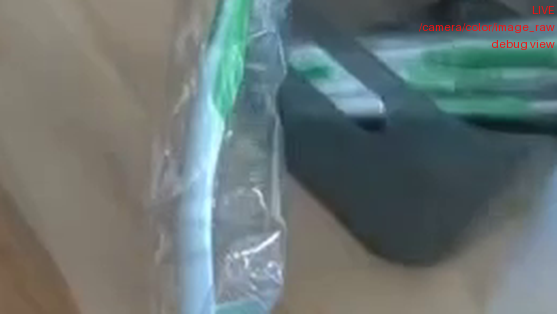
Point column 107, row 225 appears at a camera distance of 26.8 cm.
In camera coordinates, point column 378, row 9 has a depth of 39.7 cm.
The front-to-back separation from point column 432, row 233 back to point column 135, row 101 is 5.2 cm.
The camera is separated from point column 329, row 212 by 29.5 cm.
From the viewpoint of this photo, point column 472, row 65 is 31.1 cm away.
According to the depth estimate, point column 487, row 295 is 28.1 cm from the camera.
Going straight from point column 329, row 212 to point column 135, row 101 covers 10.2 cm.
